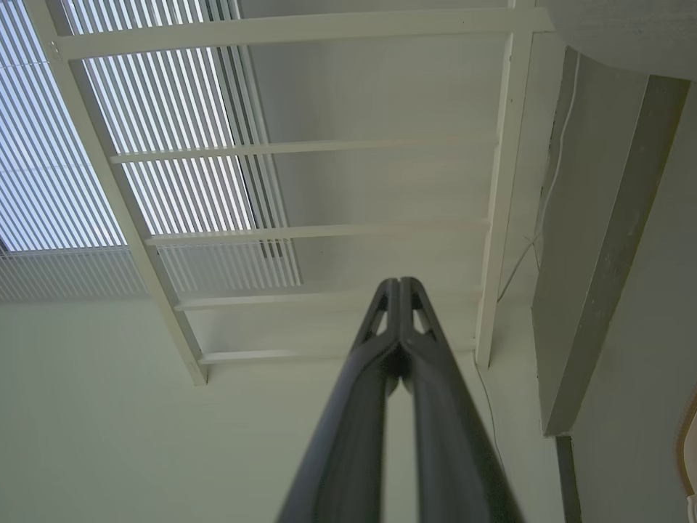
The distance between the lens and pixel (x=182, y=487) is 40.8 inches.
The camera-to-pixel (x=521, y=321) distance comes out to 40.8 inches.
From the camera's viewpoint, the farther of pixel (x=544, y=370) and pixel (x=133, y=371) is pixel (x=133, y=371).
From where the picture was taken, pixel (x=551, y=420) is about 36.4 inches away.
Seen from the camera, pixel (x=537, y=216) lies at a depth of 38.0 inches.
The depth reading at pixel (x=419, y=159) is 37.7 inches.
